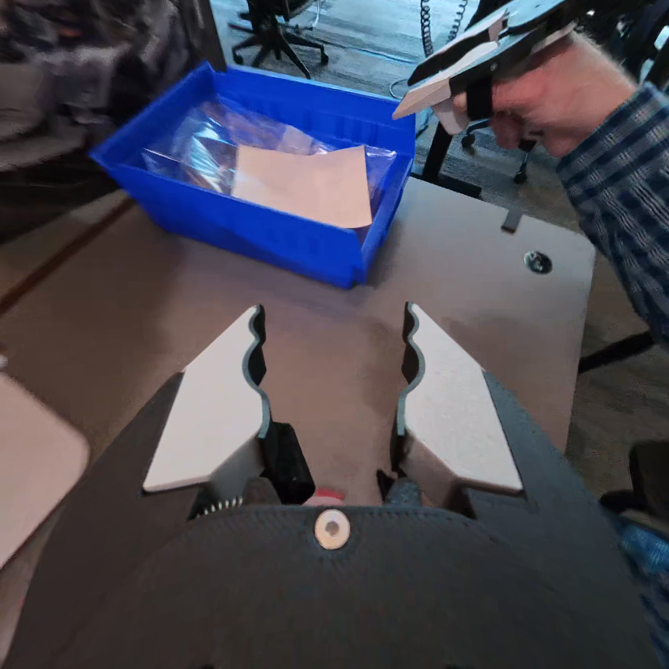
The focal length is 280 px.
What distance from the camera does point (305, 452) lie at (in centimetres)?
25.6

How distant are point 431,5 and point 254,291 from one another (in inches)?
142.94

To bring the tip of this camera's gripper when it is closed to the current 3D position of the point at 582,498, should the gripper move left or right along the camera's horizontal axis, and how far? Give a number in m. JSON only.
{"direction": "right", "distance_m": 0.050}

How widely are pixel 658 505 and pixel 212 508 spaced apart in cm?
37.1

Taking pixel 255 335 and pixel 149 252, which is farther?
pixel 149 252

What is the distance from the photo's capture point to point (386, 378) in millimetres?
288

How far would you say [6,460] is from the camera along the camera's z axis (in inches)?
9.67

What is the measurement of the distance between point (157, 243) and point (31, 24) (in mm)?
207

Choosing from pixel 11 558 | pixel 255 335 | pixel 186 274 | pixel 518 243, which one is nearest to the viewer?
pixel 255 335

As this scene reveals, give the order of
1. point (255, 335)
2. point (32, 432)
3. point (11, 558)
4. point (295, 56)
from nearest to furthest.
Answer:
point (255, 335) < point (11, 558) < point (32, 432) < point (295, 56)

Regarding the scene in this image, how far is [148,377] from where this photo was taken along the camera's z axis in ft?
0.93

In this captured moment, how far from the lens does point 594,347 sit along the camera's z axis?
1.12 metres

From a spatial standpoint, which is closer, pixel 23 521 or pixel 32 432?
pixel 23 521

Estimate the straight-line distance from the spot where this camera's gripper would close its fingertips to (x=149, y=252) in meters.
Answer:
0.32

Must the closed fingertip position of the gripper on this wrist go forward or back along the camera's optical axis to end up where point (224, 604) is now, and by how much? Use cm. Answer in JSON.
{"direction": "back", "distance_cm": 11.1}

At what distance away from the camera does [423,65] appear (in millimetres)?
313

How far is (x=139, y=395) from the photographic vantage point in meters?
0.28

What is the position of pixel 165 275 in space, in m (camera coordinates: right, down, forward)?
(-0.204, -0.071, 0.339)

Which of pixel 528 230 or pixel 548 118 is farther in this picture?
pixel 528 230

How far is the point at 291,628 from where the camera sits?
0.04 meters

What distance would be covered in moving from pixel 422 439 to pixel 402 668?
0.04 meters

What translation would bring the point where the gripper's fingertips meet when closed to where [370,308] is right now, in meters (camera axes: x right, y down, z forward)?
(0.041, -0.014, 0.171)

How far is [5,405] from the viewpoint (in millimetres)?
266

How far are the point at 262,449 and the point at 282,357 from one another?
0.23 metres

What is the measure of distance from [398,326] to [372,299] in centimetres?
4.4

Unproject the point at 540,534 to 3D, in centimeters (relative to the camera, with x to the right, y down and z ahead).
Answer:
(3.8, 3.7, 5.2)

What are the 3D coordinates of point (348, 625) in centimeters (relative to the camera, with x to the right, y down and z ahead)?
(0.2, 4.1, 3.9)
